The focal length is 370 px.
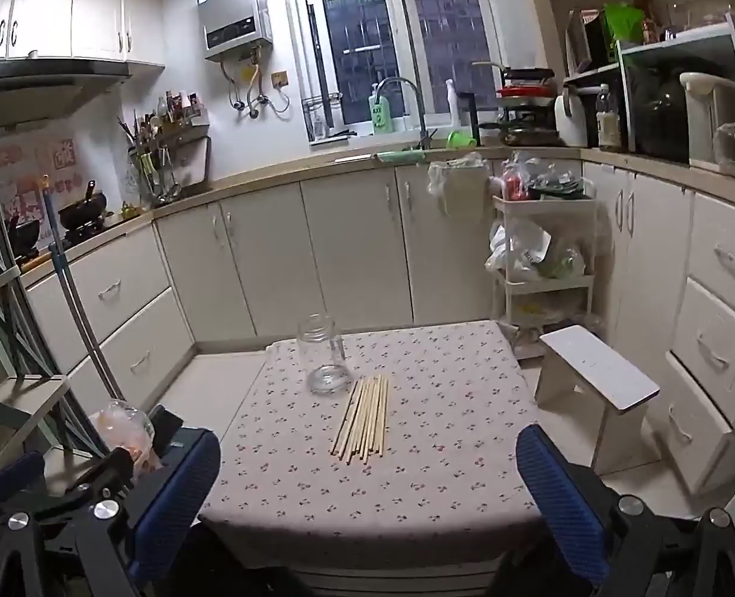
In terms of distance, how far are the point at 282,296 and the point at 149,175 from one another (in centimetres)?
113.7

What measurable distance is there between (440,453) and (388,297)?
1158 millimetres

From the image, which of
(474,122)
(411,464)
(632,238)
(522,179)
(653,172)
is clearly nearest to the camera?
(411,464)

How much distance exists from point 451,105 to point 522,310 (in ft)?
3.907

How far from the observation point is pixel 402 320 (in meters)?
1.696

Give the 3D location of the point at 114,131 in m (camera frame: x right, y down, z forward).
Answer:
(-1.548, -1.080, 1.689)

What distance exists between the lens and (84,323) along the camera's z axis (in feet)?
2.778

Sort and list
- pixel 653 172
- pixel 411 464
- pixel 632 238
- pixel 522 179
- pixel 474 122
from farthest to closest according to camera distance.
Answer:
pixel 474 122 → pixel 522 179 → pixel 632 238 → pixel 653 172 → pixel 411 464

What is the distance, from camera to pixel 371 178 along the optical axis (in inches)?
56.01

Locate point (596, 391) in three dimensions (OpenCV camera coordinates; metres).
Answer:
(0.575, 0.219, 0.763)

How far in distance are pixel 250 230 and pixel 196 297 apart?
0.482 metres

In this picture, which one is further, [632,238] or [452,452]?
[632,238]

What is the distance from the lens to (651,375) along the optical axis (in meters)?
0.798

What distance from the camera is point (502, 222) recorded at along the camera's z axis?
1.284m

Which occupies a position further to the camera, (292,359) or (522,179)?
(522,179)

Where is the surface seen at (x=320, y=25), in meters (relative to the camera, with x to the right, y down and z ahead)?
(-0.265, -1.568, 1.641)

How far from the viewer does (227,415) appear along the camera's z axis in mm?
1224

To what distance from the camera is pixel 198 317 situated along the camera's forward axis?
1.766 meters

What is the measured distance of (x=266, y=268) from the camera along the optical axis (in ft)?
5.357

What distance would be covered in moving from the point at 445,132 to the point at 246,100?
111.4 centimetres

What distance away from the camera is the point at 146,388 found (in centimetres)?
135.4

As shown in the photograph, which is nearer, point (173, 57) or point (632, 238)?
point (632, 238)

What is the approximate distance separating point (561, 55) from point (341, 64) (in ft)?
3.941
